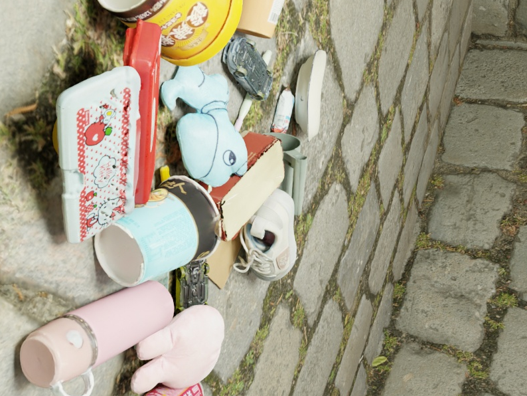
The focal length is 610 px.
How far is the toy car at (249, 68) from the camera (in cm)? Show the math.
Edge pixels: (227, 43), (268, 94)
Actual size ≈ 9.7 cm
Apparent size = √((268 - 227)² + (94 - 43)²) = 65 px
Depth = focal length · actual size / apparent size = 610 · 9.7 / 65 = 91.0 cm
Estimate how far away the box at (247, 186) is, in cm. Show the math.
Edge pixels: (279, 140), (221, 239)
Actual size ≈ 16.6 cm
Apparent size = √((279 - 221)² + (239 - 140)²) = 115 px
Depth = focal length · actual size / apparent size = 610 · 16.6 / 115 = 88.1 cm
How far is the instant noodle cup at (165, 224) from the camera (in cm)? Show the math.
Edge pixels: (110, 278), (212, 198)
Actual size ≈ 15.1 cm
Apparent size = √((212 - 110)² + (278 - 198)²) = 130 px
Depth = focal length · actual size / apparent size = 610 · 15.1 / 130 = 70.9 cm
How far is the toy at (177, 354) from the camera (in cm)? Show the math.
Edge pixels: (131, 390), (224, 321)
Actual size ≈ 15.5 cm
Apparent size = √((224 - 131)² + (390 - 321)²) = 116 px
Depth = focal length · actual size / apparent size = 610 · 15.5 / 116 = 81.5 cm
